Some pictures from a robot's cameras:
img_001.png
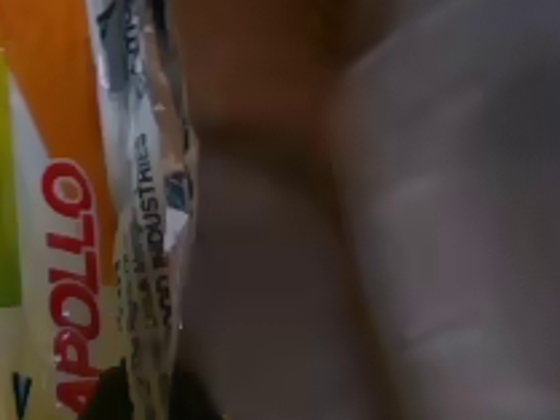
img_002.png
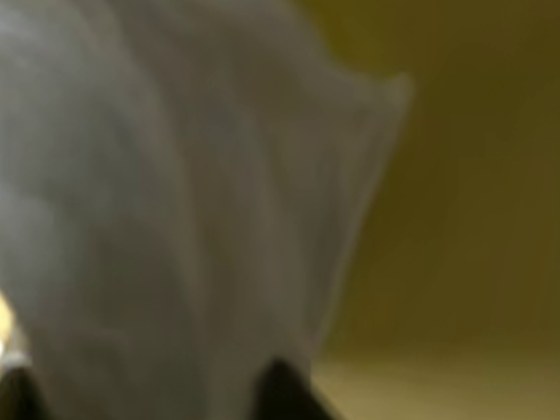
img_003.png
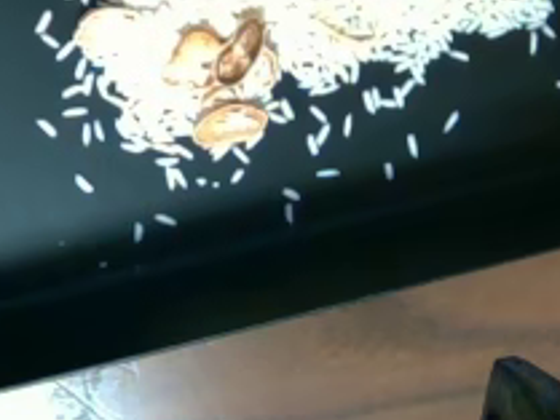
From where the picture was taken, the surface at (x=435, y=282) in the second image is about 11cm away.
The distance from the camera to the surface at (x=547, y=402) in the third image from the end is 27cm.
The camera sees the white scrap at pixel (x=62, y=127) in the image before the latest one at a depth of 9cm.
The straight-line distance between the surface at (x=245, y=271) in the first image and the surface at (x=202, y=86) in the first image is 7cm.
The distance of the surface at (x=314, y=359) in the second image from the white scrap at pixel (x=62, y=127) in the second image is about 4cm.
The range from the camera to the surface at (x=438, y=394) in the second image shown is 11cm.
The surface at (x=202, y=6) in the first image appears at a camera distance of 31cm.
